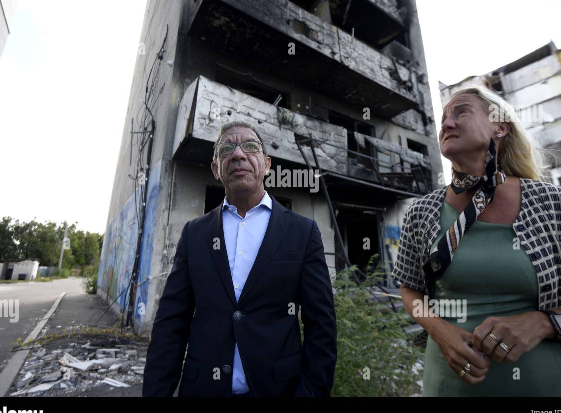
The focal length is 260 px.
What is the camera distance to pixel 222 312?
4.53 feet

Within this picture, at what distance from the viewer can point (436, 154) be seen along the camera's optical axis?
1183cm

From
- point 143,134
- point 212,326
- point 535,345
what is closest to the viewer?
point 535,345

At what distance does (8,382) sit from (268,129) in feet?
19.9

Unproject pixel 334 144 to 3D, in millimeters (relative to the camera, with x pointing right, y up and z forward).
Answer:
(1605, 1818, 7647)

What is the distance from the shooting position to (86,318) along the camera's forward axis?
802cm

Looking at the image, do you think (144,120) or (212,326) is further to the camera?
(144,120)

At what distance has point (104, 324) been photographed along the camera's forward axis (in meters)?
7.26

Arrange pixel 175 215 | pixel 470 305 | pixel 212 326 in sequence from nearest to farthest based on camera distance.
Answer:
pixel 470 305 < pixel 212 326 < pixel 175 215

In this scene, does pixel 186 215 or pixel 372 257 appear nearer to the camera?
pixel 372 257

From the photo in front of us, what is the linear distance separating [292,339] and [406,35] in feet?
49.4

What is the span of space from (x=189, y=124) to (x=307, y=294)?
5.19 meters

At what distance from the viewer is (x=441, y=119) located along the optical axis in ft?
4.62

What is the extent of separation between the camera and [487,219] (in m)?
1.18

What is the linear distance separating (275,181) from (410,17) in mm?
10697

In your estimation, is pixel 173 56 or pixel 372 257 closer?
pixel 372 257

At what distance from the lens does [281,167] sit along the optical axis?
293 inches

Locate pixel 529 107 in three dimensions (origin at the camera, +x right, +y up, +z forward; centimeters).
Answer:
(1217, 485, 1226)

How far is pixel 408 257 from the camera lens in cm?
150

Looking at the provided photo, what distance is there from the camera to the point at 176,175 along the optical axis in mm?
6485

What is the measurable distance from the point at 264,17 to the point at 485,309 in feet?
26.0

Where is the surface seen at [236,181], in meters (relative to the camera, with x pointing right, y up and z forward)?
(-0.28, 0.16, 1.67)

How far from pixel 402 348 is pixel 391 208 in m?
8.07
